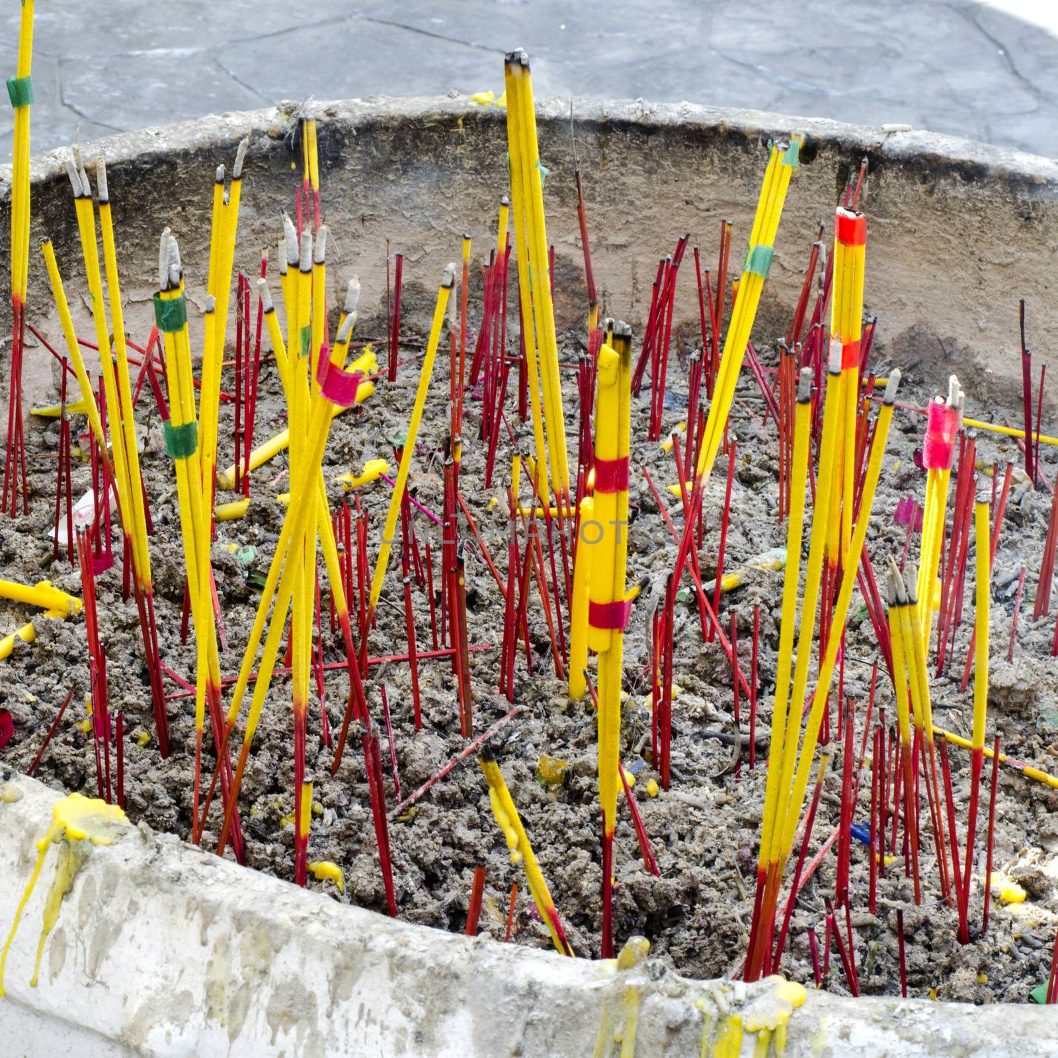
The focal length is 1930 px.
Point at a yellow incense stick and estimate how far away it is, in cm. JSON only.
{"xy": [608, 551], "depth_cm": 76.0}
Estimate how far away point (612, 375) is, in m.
0.70
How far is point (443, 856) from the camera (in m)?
0.90
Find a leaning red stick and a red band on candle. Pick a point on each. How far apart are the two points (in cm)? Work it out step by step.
Leaning red stick: pixel (992, 835), depth ≈ 83.9 cm
Red band on candle: pixel (939, 436), depth ≈ 81.9 cm
Difference across the image ≈ 17.5 cm
Depth difference = 83.9 - 81.9 = 2.0 cm
Total distance = sqrt(difference across the image^2 + depth difference^2) = sqrt(17.5^2 + 2.0^2) = 17.6 cm
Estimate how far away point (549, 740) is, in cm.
99.2
